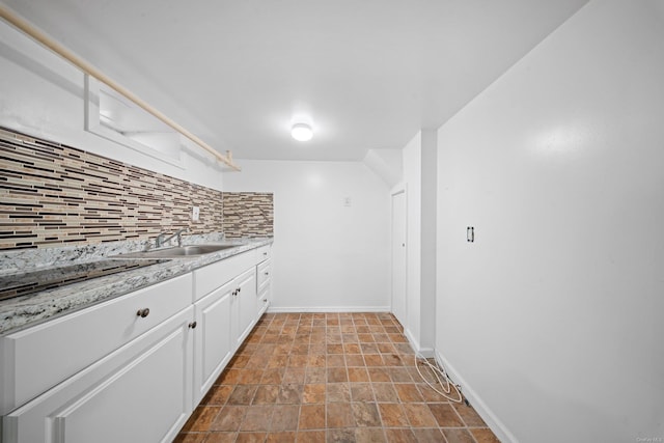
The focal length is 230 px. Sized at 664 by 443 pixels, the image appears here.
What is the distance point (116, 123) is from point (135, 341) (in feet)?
5.85

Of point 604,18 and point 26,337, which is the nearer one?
point 26,337

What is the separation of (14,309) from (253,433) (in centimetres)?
130

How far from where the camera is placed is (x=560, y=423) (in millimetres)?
954

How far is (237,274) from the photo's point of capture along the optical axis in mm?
1962

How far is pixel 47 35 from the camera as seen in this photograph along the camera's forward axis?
0.97 m

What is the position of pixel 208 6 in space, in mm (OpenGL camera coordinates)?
(-490, 849, -911)

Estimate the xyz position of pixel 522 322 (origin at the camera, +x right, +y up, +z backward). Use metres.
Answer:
(0.96, -0.51, -1.16)

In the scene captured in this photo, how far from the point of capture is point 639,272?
72 centimetres

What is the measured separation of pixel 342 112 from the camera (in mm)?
1799

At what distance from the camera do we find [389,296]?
3.19m

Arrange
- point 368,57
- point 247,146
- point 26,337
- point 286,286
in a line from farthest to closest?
point 286,286 > point 247,146 > point 368,57 > point 26,337

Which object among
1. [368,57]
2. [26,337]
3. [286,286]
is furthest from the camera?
[286,286]

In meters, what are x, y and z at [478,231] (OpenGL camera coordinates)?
(0.96, -0.07, -1.50)

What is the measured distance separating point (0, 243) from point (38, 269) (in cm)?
17

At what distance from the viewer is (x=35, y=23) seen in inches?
39.6

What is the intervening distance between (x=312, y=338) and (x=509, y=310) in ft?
6.01

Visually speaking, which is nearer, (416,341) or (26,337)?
(26,337)

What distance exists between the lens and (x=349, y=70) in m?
1.28

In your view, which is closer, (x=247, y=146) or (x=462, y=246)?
(x=462, y=246)

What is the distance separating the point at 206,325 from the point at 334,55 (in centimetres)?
174

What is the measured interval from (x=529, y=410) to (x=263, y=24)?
7.06ft

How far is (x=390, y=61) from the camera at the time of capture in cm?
121
